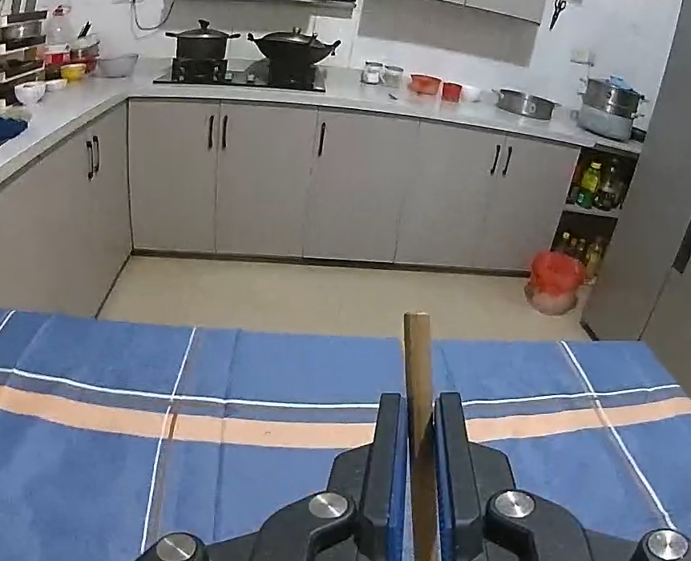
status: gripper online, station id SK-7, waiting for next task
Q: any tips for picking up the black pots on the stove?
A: use both side handles, they may be hot
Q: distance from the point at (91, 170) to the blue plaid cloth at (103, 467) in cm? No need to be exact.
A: Just about 145 centimetres.
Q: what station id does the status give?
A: the station id is SK-7.
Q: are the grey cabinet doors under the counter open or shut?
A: the cabinet doors are all shut.
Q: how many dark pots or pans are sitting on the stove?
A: two of them
